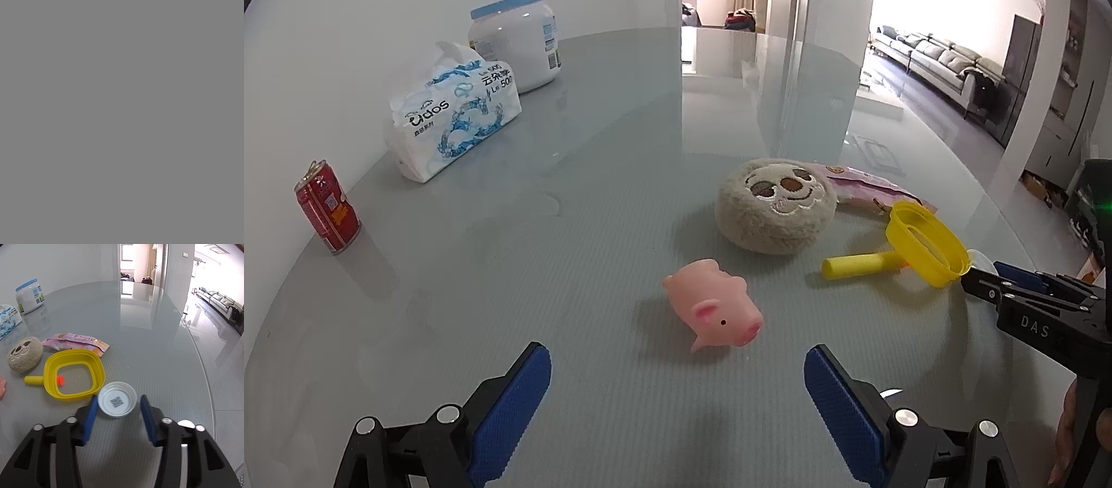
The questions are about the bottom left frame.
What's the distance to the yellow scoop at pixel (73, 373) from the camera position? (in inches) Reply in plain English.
From the lens, the yellow scoop at pixel (73, 373) is about 6.0 inches away.
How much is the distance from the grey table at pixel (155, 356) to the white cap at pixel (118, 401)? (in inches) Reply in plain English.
Straight-line distance, the grey table at pixel (155, 356) to the white cap at pixel (118, 401): 3.7 inches.
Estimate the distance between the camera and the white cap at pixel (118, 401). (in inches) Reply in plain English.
The photo places the white cap at pixel (118, 401) at a depth of 4.8 inches.
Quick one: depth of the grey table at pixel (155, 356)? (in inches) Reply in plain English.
The camera depth at the grey table at pixel (155, 356) is 6.9 inches.
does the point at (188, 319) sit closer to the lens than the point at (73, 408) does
No.
